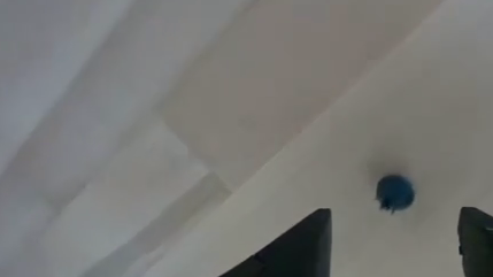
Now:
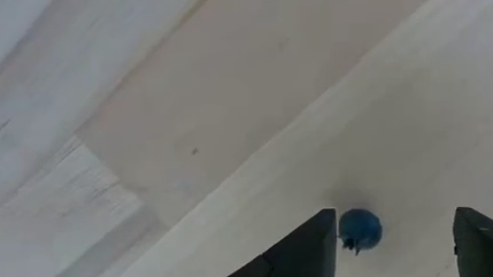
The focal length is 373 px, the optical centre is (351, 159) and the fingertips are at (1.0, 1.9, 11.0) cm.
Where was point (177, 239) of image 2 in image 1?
[238, 202]
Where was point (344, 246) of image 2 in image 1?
[381, 207]
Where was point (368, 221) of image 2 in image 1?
[402, 185]
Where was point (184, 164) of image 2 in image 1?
[243, 137]
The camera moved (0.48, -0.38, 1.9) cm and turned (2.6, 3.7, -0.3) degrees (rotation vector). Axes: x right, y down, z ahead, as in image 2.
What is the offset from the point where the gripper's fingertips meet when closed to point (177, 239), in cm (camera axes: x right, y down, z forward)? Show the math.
Match in image 1: (238, 202)
Lens distortion: small
Without the rotation = (238, 202) rotated by (-2.6, -3.7, 0.3) degrees = (210, 220)
Shift in x = 210 - 177 = 33 px
Pixels from centre = 210 - 351 = -141 px
Depth = (focal length * move right - pixels from centre * move ahead) / shift = (373 * 0.48 - (-141) * 1.9) / 33 = (179.04 - (-267.9)) / 33 = 446.94 / 33 = 13.5 cm
Right of the camera = (x - centre x) * depth / focal length = (177 - 351) * 13.5 / 373 = -6.3 cm
Down from the camera = (y - centre y) * depth / focal length = (239 - 159) * 13.5 / 373 = 2.9 cm
From the fingertips = (right, down, depth) - fingertips = (-6.3, 2.9, 13.5) - (1.0, 1.9, 11.0) = (-7.3, 1.0, 2.5) cm
Would closing now pinch that exact spot? no
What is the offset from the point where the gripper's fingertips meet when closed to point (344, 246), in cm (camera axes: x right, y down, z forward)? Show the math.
Match in image 1: (381, 207)
Lens distortion: small
Without the rotation = (381, 207) rotated by (-2.6, -3.7, 0.3) degrees = (357, 224)
Shift in y = 224 - 246 = -22 px
Pixels from centre = 224 - 159 = 65 px
Depth = (focal length * move down - pixels from centre * move ahead) / shift = (373 * (-0.38) - 65 * 1.9) / (-22) = (-141.74 - 123.5) / (-22) = -265.24 / (-22) = 12.1 cm
Right of the camera = (x - centre x) * depth / focal length = (344 - 351) * 12.1 / 373 = -0.2 cm
Down from the camera = (y - centre y) * depth / focal length = (246 - 159) * 12.1 / 373 = 2.8 cm
From the fingertips = (right, down, depth) - fingertips = (-0.2, 2.8, 12.1) - (1.0, 1.9, 11.0) = (-1.2, 0.9, 1.1) cm
Would closing now pinch that exact spot? maybe
